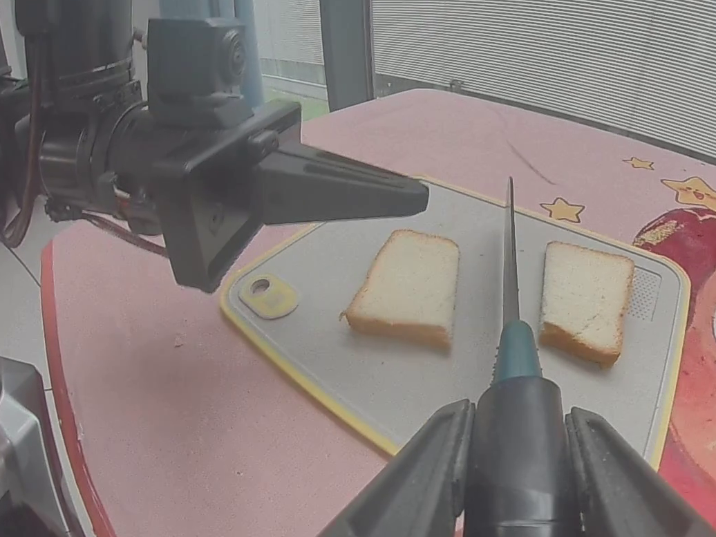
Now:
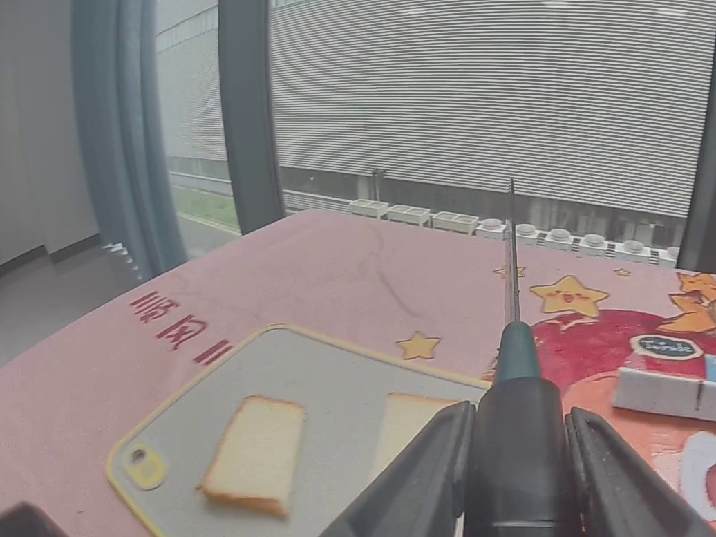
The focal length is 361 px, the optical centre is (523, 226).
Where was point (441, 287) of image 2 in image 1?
[574, 166]
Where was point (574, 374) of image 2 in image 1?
[715, 259]
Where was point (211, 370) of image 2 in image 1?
hidden
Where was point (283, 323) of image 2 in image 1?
[418, 175]
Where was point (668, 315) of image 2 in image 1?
out of view
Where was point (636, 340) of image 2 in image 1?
out of view
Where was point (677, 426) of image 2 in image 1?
out of view
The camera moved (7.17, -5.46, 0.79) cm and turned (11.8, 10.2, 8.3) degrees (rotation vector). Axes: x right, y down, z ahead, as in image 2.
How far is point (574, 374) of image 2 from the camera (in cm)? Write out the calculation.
Same point in image 1: (715, 259)
Lens distortion: too large to triangulate
Depth ~ 27.7 cm
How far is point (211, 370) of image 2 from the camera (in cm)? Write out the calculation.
Same point in image 1: hidden, so can't triangulate
Depth ~ 22.8 cm
